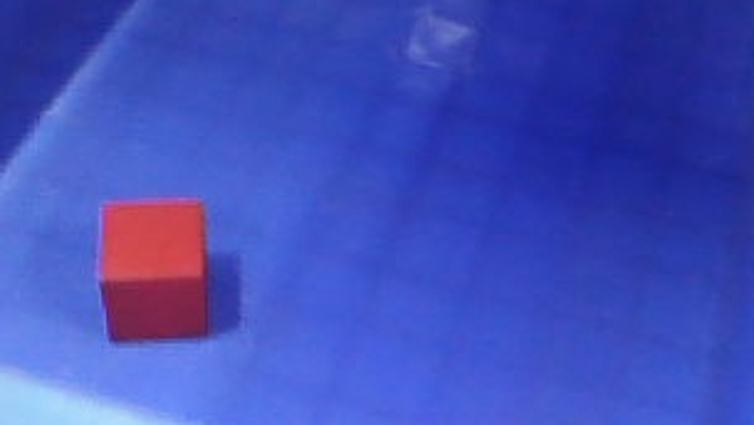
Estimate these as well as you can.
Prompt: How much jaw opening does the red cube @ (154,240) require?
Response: 3.5cm

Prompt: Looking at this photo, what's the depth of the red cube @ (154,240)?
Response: 41.7cm

